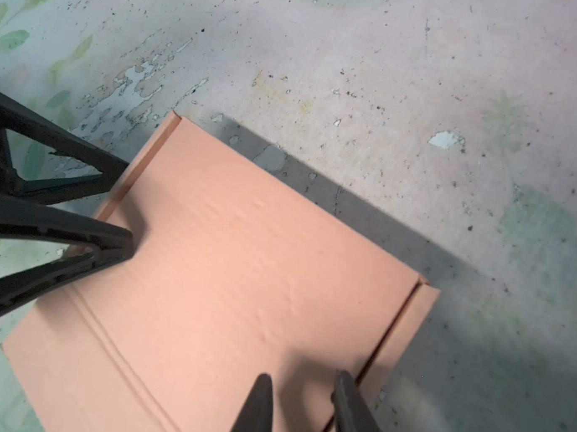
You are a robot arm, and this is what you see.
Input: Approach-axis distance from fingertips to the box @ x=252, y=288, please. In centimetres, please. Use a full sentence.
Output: The gripper's remaining advance to be level with the box @ x=252, y=288 is 3.2 centimetres.
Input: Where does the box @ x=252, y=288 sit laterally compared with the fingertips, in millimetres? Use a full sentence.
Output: Compared with the fingertips, the box @ x=252, y=288 sits off to the side by 18 millimetres left.
